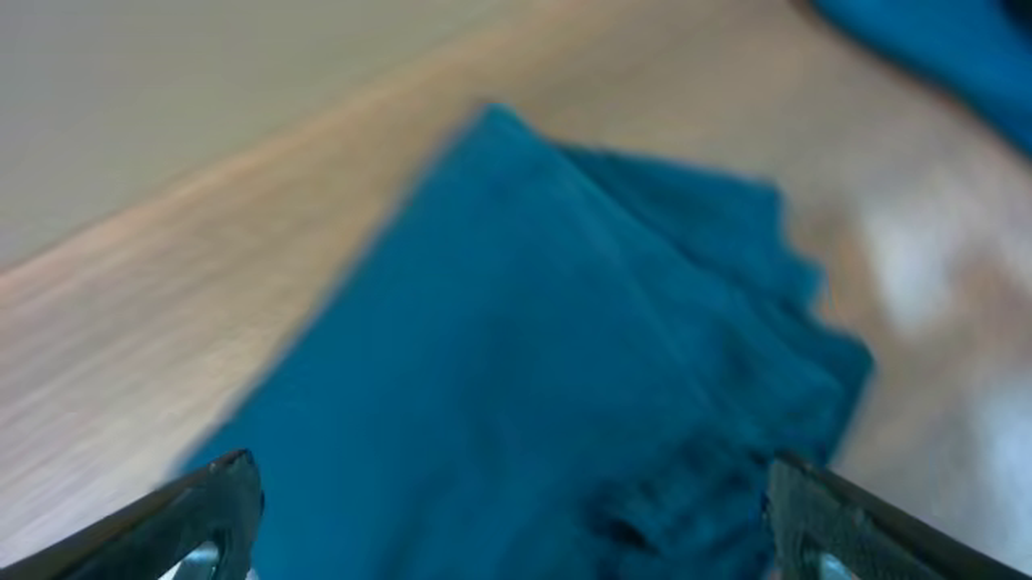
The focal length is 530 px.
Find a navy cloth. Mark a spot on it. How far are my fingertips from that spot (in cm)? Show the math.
Where the fingertips would meet: pixel (512, 477), depth ~ 9.5 cm
Navy cloth: pixel (528, 408), depth ~ 26.8 cm
Ahead = object depth - fingertip depth = 26.8 - 9.5 = 17.3 cm
Right of the fingertips ~ 0.6 cm
Down from the fingertips ~ 2.6 cm
Straight-line distance = sqrt(ahead**2 + right**2 + down**2) = sqrt(17.3**2 + 0.6**2 + 2.6**2) = 17.5 cm
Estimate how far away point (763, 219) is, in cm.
30.6
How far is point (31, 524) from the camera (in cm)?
26.3
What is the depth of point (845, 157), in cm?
32.1
